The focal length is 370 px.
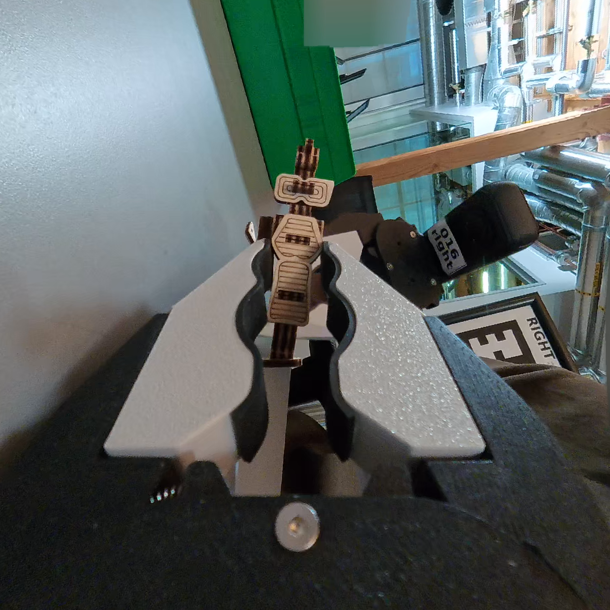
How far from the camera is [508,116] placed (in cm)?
350.2

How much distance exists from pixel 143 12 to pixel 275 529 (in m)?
0.22

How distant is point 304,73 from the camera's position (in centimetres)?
36.8

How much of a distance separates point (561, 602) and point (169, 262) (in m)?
0.15

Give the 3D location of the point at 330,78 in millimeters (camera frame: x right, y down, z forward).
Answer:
(28, -240, 367)

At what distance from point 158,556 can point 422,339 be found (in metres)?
0.07

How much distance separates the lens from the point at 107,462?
0.210 ft

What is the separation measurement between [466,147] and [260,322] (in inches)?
121.65

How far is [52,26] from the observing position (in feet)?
0.34

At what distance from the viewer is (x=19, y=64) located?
3.55 inches

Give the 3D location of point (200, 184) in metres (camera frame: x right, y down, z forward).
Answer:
(-0.059, -0.070, 0.204)

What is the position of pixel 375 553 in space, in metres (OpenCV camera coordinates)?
(0.009, 0.032, 0.051)

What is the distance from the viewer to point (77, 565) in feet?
0.16

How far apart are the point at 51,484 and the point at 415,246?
26.6 cm

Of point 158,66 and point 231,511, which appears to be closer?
point 231,511

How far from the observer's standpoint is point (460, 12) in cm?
409.2

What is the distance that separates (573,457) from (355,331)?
277 mm

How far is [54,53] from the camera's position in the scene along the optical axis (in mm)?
103

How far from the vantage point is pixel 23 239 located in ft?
0.28
